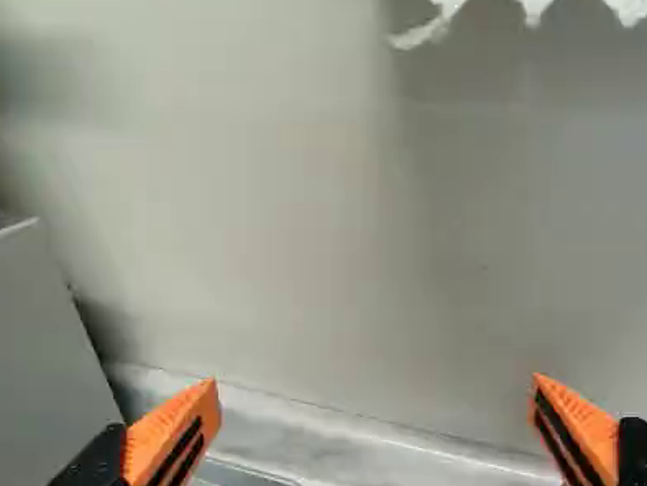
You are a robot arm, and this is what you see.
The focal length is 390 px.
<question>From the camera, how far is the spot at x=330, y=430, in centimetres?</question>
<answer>Approx. 41.8 centimetres.</answer>
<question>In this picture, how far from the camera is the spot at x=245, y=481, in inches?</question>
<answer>Approx. 17.3 inches.</answer>
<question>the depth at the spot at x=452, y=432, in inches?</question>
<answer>Approx. 15.2 inches.</answer>
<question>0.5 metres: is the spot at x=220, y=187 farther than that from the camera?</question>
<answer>No.</answer>
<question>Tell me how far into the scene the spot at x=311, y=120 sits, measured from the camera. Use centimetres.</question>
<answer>Approx. 32.2 centimetres.</answer>
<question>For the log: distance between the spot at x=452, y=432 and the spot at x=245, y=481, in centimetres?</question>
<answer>Approx. 24.8 centimetres.</answer>
